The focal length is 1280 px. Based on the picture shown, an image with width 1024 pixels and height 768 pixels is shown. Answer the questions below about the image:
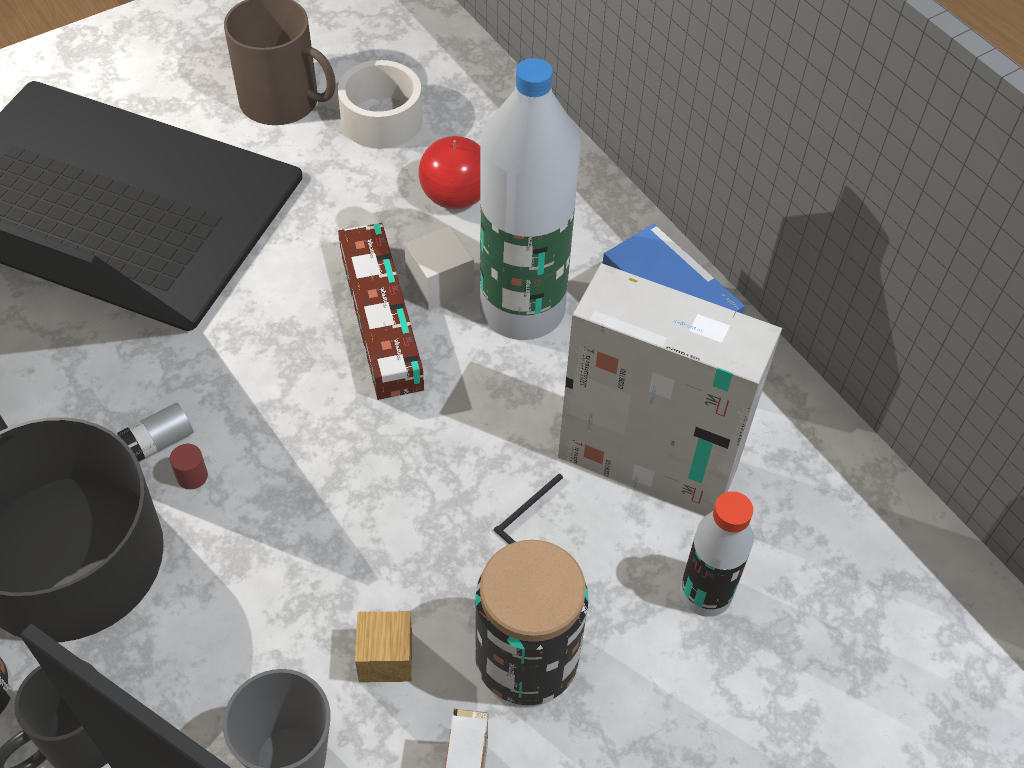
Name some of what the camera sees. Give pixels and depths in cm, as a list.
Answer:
- laptop (129, 204): 136.4 cm

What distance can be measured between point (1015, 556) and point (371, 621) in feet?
1.869

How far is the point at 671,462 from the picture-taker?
1132 mm

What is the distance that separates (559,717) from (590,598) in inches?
4.43

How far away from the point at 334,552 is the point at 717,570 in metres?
0.341

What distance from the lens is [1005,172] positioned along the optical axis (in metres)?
0.940

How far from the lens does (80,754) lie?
0.993 metres

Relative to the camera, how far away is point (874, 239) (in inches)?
43.47

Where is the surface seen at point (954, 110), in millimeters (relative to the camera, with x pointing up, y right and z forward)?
(204, 331, 956)

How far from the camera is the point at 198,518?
1.161m

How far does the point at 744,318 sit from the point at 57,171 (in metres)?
0.789

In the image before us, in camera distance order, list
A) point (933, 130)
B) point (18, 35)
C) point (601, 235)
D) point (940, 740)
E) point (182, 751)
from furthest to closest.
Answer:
point (18, 35), point (601, 235), point (940, 740), point (933, 130), point (182, 751)

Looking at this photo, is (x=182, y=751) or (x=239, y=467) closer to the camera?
(x=182, y=751)

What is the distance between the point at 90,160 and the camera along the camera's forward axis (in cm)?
140.1

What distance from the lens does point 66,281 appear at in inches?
50.01

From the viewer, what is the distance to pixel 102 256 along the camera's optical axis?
52.00 inches

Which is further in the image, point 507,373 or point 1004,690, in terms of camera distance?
point 507,373

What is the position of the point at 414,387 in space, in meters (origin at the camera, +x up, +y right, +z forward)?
(-0.003, -0.094, 1.240)
